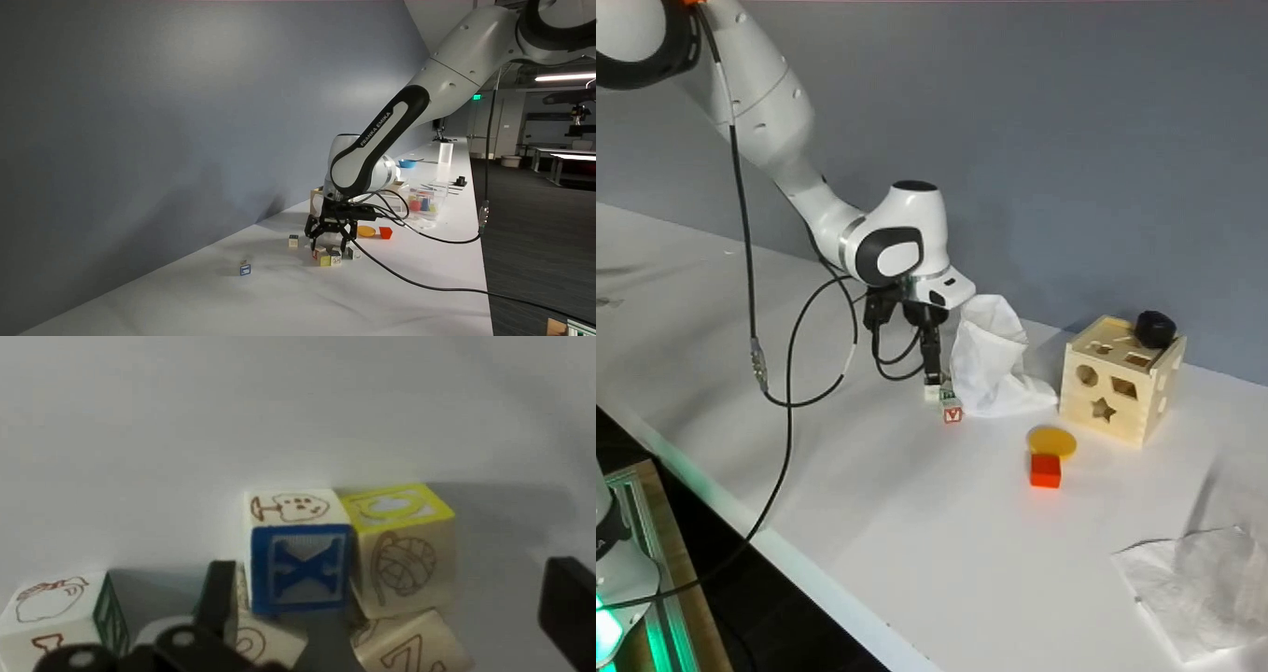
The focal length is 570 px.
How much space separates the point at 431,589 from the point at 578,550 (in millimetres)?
74

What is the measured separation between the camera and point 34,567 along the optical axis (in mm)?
186

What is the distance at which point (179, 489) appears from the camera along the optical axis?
183mm

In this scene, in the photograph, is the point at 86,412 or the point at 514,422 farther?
the point at 514,422

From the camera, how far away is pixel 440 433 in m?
0.189

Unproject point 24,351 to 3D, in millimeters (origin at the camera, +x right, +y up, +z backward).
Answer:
(-78, 43, -160)

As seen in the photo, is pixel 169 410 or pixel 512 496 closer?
pixel 169 410

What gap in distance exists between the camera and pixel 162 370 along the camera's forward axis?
16.8 cm

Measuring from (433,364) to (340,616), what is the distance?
9.3cm

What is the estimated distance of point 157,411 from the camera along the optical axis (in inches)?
6.80

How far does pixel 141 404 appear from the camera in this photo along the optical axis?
171 mm

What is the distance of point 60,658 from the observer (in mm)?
104

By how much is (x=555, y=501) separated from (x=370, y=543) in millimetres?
82

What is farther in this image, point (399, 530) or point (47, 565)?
point (47, 565)

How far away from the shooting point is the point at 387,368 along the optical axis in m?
0.178

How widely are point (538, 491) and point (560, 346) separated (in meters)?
0.049

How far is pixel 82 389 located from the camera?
167mm

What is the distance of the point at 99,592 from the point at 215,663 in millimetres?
86

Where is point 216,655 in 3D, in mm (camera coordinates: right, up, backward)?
(-16, -29, -108)

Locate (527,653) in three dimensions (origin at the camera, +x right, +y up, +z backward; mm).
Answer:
(91, -60, -229)

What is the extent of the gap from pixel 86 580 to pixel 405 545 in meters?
0.104
